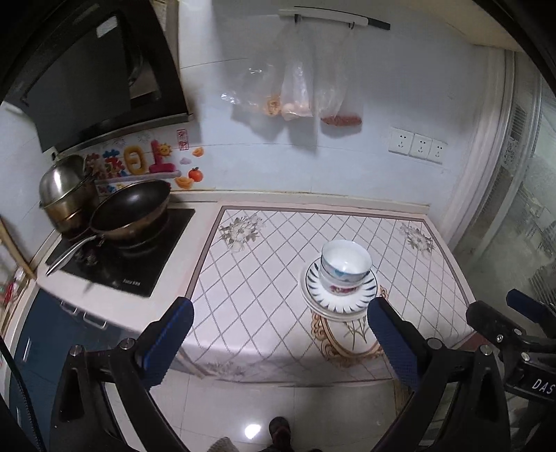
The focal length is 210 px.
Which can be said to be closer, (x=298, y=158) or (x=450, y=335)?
(x=450, y=335)

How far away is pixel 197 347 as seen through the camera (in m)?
0.39

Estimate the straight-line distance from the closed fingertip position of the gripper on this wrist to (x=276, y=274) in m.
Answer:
0.42

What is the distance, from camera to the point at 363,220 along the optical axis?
0.73m

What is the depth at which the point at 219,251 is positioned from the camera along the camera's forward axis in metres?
0.60

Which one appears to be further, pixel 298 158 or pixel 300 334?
pixel 298 158

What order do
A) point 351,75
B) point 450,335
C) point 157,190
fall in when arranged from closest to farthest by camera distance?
1. point 450,335
2. point 351,75
3. point 157,190

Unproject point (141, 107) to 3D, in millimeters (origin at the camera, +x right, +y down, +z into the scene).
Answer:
(-431, -401, 473)

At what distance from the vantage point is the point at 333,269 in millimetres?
407

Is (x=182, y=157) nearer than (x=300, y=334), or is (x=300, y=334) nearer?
(x=300, y=334)

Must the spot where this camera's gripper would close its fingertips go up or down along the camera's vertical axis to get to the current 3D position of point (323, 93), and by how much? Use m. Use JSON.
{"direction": "up", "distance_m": 0.437}

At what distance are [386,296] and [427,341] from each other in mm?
492

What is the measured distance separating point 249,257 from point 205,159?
1.304 ft

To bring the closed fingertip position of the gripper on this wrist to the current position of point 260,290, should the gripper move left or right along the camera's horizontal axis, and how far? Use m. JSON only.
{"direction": "left", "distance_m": 0.046}

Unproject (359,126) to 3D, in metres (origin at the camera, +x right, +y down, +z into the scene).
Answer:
(0.256, -0.352, 0.588)

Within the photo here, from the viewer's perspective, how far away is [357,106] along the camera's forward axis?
52.7 cm

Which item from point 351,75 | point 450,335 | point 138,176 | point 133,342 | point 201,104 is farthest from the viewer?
point 138,176

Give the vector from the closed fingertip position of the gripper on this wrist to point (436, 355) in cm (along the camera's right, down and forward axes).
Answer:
(6.2, 1.2, -7.4)

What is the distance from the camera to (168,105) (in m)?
0.48

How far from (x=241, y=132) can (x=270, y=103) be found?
0.534 ft

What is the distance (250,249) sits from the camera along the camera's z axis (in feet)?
2.02

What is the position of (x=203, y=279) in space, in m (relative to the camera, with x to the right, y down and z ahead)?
(-0.200, 0.114, 0.528)

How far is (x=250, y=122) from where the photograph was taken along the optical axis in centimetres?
60.8

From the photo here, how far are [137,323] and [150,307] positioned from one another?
0.188ft

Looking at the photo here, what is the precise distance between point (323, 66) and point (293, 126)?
0.720ft

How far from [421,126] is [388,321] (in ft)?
2.50

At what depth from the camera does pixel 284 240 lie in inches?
25.52
